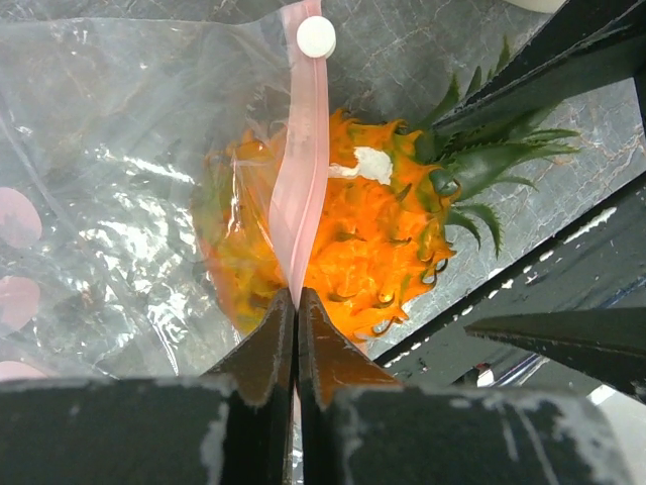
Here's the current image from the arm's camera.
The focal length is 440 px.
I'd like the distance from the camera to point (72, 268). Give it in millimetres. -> roughly 220 mm
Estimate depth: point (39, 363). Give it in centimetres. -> roughly 22.3 cm
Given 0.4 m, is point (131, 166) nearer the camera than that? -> yes
